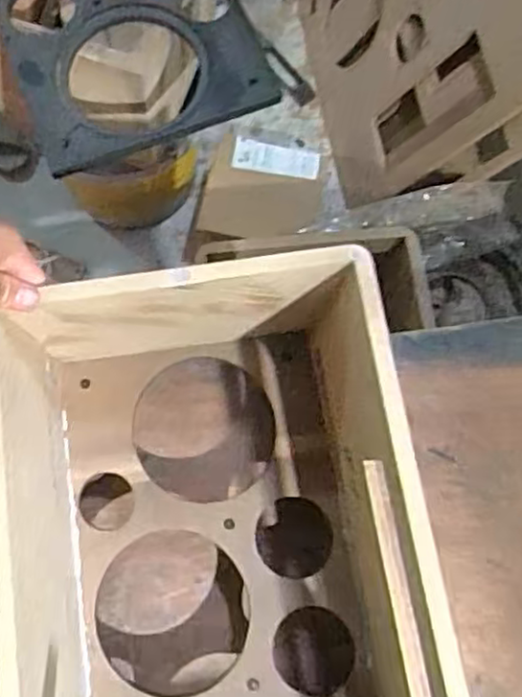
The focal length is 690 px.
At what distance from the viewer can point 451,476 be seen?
29.78 inches

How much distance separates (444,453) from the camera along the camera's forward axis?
0.758m

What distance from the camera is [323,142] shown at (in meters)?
1.308

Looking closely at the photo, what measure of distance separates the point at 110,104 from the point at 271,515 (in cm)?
50.8

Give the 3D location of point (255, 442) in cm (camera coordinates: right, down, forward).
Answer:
(-0.9, 9.8, 74.9)

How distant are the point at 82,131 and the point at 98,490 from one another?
0.377 m

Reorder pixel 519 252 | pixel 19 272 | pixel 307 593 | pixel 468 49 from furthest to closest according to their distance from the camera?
pixel 519 252
pixel 468 49
pixel 307 593
pixel 19 272

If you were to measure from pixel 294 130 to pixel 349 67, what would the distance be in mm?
149

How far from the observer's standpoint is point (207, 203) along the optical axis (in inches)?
47.41

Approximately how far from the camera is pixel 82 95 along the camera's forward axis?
79.8 centimetres

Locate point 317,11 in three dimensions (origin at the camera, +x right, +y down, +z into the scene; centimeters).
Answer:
(10.9, -65.6, 131.0)

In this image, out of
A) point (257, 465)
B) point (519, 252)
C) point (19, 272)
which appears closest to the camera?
point (19, 272)

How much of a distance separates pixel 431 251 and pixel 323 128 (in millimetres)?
331

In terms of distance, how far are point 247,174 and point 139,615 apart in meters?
0.730

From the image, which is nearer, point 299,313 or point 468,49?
point 299,313

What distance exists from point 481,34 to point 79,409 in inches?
31.00

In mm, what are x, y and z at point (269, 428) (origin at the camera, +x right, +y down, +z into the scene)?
(7, 83, 750)

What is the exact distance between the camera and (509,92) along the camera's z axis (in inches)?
38.40

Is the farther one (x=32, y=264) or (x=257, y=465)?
(x=257, y=465)

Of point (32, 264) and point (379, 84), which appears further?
point (379, 84)

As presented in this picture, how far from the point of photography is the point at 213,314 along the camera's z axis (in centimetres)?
59.5

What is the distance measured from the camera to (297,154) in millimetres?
1142

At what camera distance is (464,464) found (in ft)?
2.488
